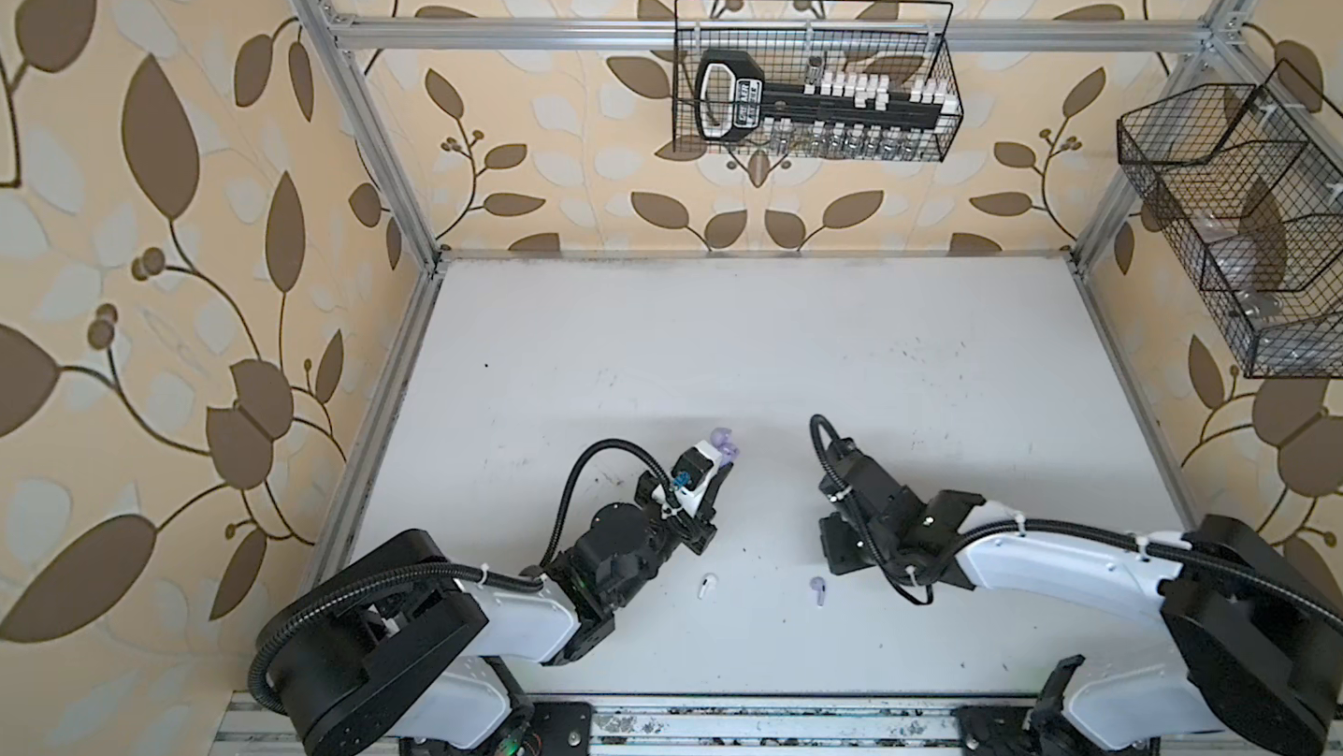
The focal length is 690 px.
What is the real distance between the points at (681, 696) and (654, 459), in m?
0.30
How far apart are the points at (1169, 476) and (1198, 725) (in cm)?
57.3
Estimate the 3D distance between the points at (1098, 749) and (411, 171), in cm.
117.7
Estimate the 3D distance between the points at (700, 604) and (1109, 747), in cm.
44.0
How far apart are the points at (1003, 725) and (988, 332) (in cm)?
57.1
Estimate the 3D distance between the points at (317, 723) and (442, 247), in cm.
97.0
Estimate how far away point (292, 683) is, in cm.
44.1
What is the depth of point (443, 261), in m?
1.26
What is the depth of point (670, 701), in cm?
77.9
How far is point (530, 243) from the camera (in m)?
1.25
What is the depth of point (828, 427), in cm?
76.0
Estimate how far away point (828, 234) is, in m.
1.23
